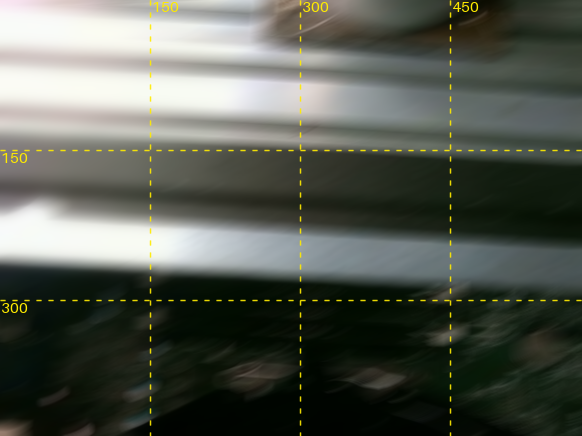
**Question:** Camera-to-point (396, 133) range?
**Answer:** 23.8 cm.

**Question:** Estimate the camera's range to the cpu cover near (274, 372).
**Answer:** 18.7 cm.

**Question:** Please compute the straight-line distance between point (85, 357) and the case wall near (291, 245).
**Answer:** 19.0 cm.

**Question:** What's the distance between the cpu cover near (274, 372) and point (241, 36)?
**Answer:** 21.3 cm.

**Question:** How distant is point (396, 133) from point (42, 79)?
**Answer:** 23.8 cm.

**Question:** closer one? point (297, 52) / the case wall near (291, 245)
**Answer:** The case wall near (291, 245).

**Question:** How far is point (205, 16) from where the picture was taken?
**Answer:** 24.6 cm.

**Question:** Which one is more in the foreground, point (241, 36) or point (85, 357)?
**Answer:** Point (85, 357).

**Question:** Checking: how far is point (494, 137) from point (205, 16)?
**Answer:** 21.1 cm.

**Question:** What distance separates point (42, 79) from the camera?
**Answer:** 23.7 cm.

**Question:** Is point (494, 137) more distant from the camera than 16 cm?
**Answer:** Yes.

